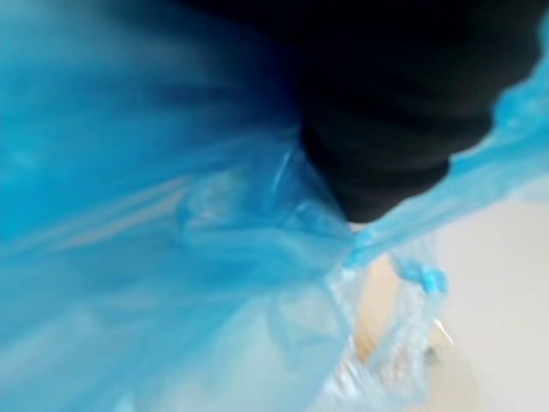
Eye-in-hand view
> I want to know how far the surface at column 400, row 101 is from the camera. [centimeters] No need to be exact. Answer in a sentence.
The camera sees the surface at column 400, row 101 at a depth of 7 centimeters.
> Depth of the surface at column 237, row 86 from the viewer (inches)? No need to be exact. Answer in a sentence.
The range from the camera to the surface at column 237, row 86 is 4 inches.
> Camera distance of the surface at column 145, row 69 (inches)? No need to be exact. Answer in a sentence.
Seen from the camera, the surface at column 145, row 69 lies at a depth of 4 inches.
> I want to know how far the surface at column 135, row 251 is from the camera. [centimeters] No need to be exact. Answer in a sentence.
Measured from the camera, the surface at column 135, row 251 is 11 centimeters away.
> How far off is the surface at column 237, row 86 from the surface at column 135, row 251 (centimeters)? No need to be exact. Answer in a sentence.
The actual distance between the surface at column 135, row 251 and the surface at column 237, row 86 is close to 8 centimeters.
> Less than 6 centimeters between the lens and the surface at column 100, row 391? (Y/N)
N
